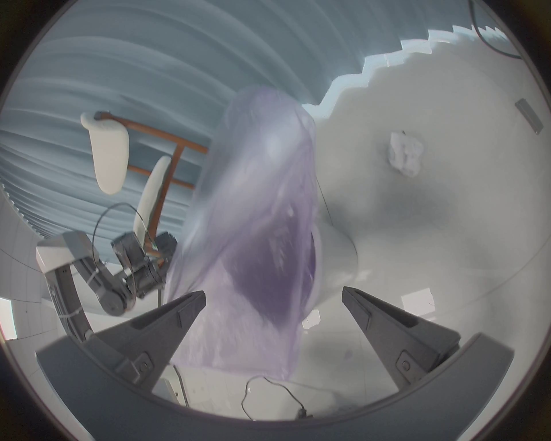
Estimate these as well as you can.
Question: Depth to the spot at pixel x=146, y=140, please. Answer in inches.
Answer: I'd say 18.8 in.

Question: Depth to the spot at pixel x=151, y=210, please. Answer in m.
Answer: Approximately 0.333 m.

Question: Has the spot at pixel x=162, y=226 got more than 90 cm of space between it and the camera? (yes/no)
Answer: Yes

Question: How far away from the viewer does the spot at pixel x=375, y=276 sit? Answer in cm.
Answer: Depth: 29.0 cm.

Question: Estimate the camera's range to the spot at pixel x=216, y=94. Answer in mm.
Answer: Estimated at 427 mm.

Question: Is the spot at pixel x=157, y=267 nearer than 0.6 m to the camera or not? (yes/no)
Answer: Yes

